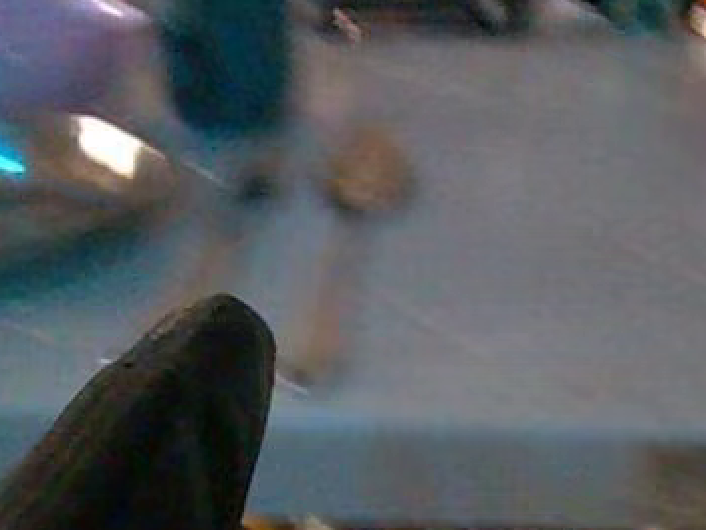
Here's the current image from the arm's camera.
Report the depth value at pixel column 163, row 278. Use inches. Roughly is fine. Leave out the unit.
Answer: 12
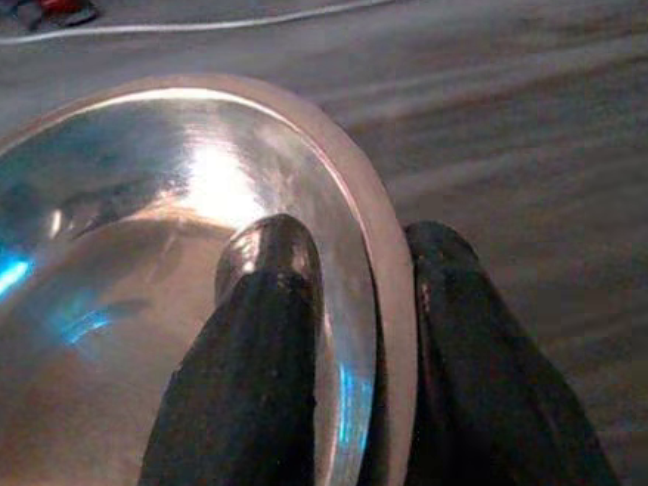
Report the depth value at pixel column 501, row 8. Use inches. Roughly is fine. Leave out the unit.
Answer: 11
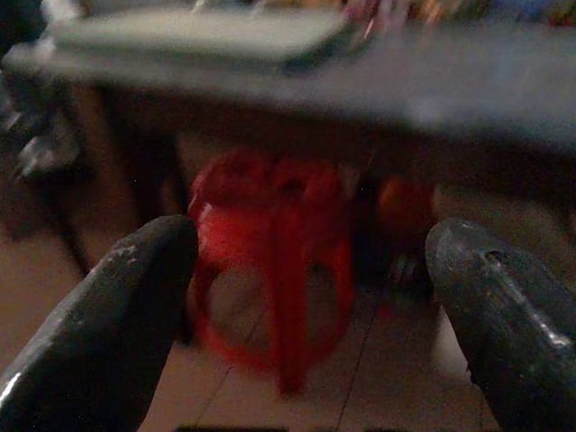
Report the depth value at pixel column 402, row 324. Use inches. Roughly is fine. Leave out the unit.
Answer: 36
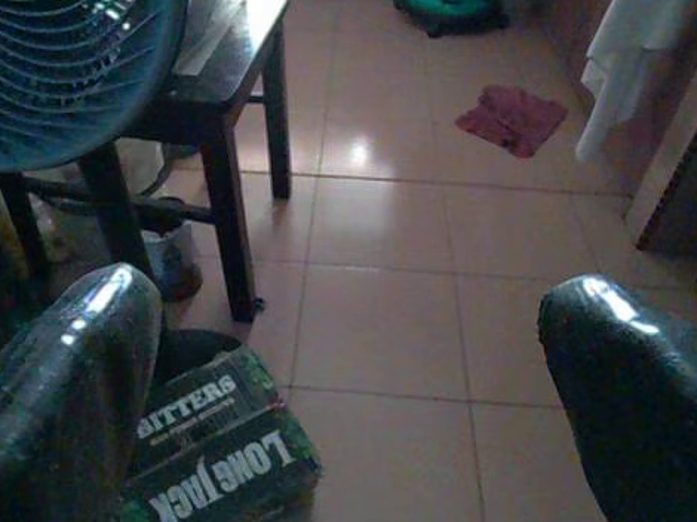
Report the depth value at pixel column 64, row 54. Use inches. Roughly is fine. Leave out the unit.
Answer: 13
